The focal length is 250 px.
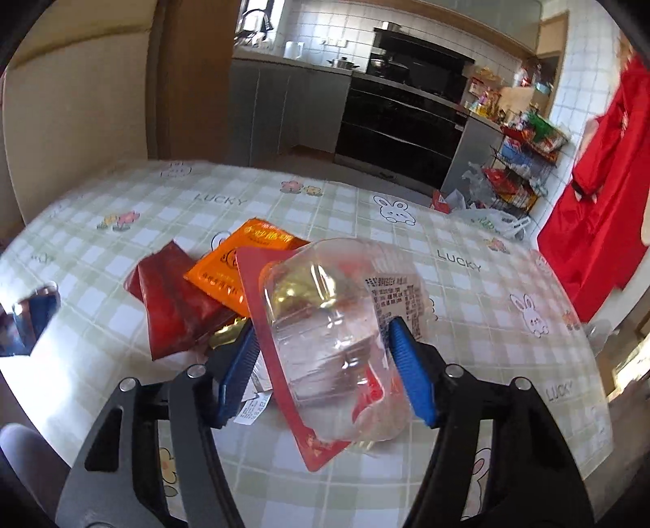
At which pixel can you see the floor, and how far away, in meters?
(318,162), 1.884 meters

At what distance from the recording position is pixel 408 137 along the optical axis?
1.655 m

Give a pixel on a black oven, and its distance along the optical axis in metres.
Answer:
(401, 122), 1.601 metres

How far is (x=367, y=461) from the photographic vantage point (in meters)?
0.146

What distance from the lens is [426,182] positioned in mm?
1824

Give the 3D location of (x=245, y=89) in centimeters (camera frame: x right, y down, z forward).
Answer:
(-39.5, -83.8, 97.3)

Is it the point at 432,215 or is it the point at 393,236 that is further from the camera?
the point at 432,215

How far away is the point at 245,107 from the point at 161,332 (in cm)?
126.2

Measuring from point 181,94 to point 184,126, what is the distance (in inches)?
4.64

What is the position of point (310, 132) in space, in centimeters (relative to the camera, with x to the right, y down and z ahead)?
(-12.6, -104.2, 185.5)

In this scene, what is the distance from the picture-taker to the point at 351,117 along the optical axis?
1694 mm

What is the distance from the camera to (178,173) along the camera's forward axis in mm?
432

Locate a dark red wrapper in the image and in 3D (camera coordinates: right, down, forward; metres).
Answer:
(174,301), at (-0.124, 0.033, 0.175)

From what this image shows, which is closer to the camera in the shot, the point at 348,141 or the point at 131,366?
the point at 131,366

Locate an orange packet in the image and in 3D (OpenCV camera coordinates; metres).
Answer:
(220, 269), at (-0.092, 0.008, 0.206)

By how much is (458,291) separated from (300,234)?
23.7 centimetres

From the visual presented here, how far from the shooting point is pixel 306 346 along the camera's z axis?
0.109 meters

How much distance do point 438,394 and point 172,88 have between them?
886 millimetres

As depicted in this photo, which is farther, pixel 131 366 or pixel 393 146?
pixel 393 146

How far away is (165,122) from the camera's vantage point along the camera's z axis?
58.3 cm

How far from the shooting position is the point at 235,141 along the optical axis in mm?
1126

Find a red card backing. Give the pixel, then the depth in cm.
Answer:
[269,353], 10.9 cm

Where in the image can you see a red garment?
(601, 195)
